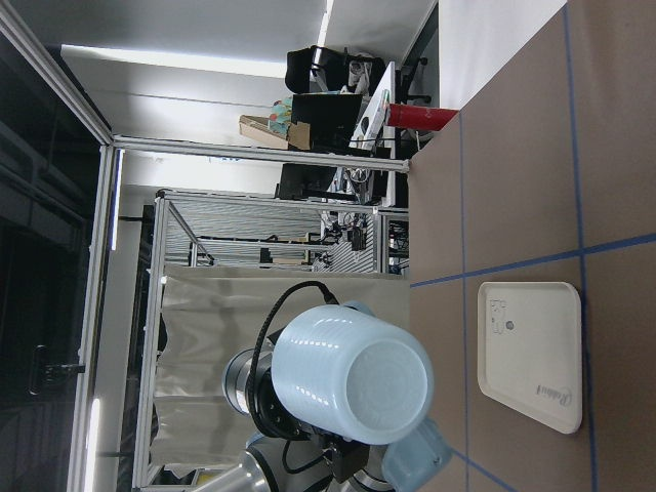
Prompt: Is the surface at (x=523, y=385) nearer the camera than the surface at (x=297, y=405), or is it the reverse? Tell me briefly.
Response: The surface at (x=297, y=405) is in front.

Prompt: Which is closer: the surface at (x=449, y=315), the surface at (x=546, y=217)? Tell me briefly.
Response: Should be the surface at (x=546, y=217).

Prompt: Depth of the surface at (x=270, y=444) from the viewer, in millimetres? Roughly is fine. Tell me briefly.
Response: 503 millimetres or so.

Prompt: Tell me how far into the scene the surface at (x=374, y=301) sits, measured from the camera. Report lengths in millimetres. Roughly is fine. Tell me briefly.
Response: It's about 1999 millimetres away.

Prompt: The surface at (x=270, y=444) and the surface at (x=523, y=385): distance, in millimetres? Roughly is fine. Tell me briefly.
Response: Estimated: 503 millimetres.

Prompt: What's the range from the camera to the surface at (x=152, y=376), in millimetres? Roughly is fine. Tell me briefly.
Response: 1846 millimetres from the camera.

